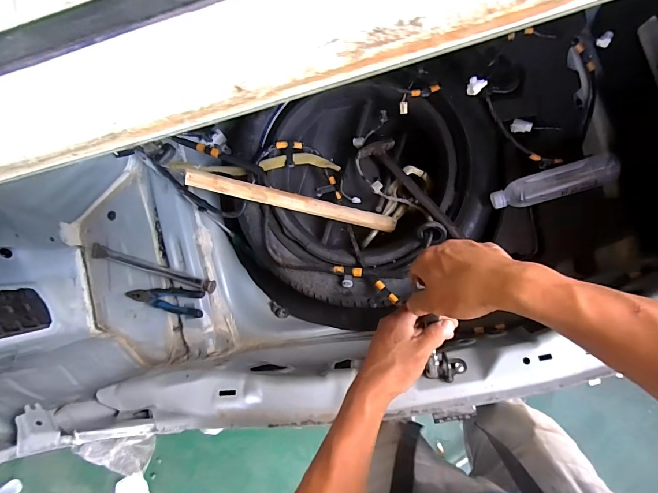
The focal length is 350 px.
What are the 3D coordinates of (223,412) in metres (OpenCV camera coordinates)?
(-0.166, 0.260, 0.553)

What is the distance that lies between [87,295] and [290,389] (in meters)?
0.591

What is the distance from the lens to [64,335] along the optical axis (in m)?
0.756

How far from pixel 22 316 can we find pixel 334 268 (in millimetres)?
632

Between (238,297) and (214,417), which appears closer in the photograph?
(214,417)

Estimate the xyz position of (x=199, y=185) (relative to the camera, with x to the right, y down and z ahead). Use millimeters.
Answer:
(-257, -120, 698)

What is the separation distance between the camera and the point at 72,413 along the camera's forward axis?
1.737 feet

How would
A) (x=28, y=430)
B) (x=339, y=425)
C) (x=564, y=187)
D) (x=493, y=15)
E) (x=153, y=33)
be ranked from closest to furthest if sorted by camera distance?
1. (x=493, y=15)
2. (x=339, y=425)
3. (x=28, y=430)
4. (x=564, y=187)
5. (x=153, y=33)

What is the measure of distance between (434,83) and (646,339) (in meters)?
0.609

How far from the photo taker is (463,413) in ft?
1.709

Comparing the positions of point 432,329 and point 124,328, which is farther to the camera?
point 124,328

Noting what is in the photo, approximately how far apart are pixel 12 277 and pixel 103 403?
449 mm

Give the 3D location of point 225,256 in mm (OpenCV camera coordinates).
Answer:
(-238, 22, 806)

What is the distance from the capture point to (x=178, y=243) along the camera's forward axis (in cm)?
78.5

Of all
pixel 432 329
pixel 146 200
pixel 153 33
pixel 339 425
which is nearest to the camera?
pixel 339 425

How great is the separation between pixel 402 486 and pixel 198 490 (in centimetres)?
119.1

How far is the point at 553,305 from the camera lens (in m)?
0.262

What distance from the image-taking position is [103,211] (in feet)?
2.718

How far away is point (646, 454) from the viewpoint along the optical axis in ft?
3.619

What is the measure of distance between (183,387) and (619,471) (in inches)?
53.88

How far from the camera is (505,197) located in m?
0.661

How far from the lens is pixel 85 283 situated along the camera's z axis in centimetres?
83.0
